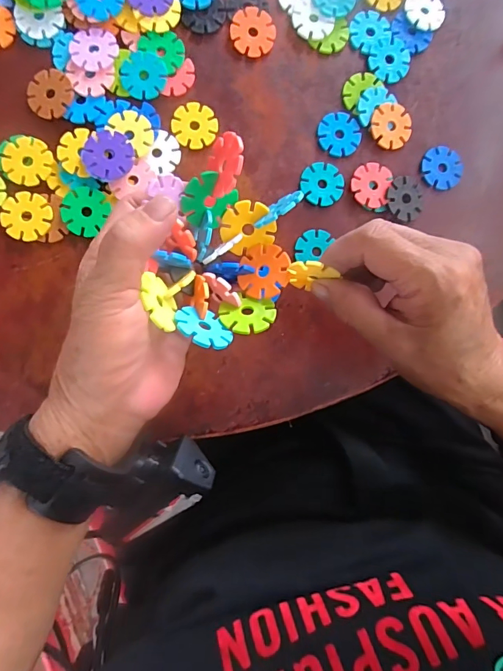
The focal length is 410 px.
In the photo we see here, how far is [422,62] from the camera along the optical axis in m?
0.308

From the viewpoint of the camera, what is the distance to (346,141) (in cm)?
30.0

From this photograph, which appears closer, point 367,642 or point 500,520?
point 367,642

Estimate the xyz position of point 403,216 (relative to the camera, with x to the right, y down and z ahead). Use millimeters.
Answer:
(111, -87, 300)

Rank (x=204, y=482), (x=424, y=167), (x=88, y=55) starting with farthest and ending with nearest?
(x=424, y=167) > (x=88, y=55) > (x=204, y=482)

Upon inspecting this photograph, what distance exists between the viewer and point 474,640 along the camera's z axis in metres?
0.162

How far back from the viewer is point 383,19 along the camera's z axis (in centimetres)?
30.5

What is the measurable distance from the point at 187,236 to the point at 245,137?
0.117m

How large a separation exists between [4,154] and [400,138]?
0.276 meters

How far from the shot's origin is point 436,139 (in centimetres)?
30.8

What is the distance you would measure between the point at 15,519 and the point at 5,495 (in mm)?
12

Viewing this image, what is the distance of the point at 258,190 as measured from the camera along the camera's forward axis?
293 millimetres

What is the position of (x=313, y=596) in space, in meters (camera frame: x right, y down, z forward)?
(0.030, 0.125, 0.196)

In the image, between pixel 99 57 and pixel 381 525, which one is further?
pixel 99 57

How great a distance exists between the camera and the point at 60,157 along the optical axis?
27.2cm

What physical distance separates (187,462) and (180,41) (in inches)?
11.12

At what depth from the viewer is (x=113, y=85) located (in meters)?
0.281

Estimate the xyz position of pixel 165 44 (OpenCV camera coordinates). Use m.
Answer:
(-0.060, -0.202, 0.286)

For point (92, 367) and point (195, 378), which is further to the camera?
point (195, 378)

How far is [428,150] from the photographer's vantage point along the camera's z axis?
1.003 feet

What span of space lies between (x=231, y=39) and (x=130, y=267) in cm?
21.5

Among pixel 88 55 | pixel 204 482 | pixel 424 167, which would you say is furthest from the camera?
pixel 424 167

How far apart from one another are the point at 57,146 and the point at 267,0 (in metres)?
0.184
